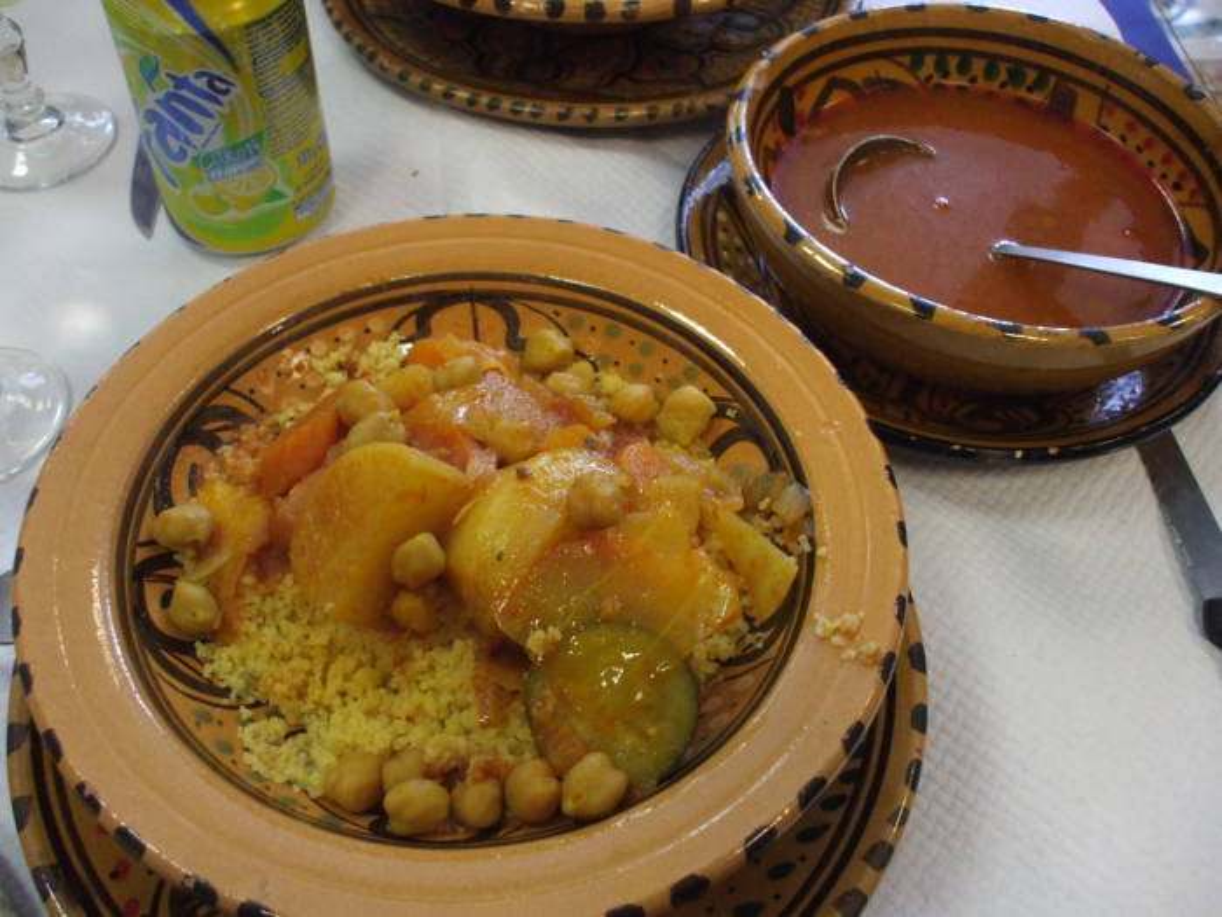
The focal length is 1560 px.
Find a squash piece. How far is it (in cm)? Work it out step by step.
Location: (627, 584)
Endpoints: (514, 592), (732, 577)
Size in pixels = sqrt((732 - 514)^2 + (592 - 577)^2) = 219 px
Real size: about 6.2 cm
Distance from the camera = focal length * real size / size in pixels = 1560 * 6.2 / 219 = 44.2 cm
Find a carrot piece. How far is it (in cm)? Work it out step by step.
Location: (299, 449)
Endpoints: (260, 493), (336, 397)
Size in pixels = sqrt((336 - 260)^2 + (493 - 397)^2) = 122 px
Real size: about 3.7 cm
Distance from the camera = focal length * real size / size in pixels = 1560 * 3.7 / 122 = 47.3 cm
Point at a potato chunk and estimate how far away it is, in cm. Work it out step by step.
Location: (514, 528)
Endpoints: (463, 599), (571, 449)
Size in pixels = sqrt((571 - 463)^2 + (599 - 449)^2) = 185 px
Real size: about 5.2 cm
Distance from the camera = focal length * real size / size in pixels = 1560 * 5.2 / 185 = 43.8 cm
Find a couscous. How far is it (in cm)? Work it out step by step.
Location: (477, 580)
Endpoints: (168, 612), (807, 549)
Size in pixels = sqrt((807 - 168)^2 + (612 - 549)^2) = 642 px
Real size: about 18.3 cm
Distance from the camera = focal length * real size / size in pixels = 1560 * 18.3 / 642 = 44.5 cm
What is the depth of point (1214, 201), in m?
0.561
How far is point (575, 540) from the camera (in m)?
0.441
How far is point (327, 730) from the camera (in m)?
0.436
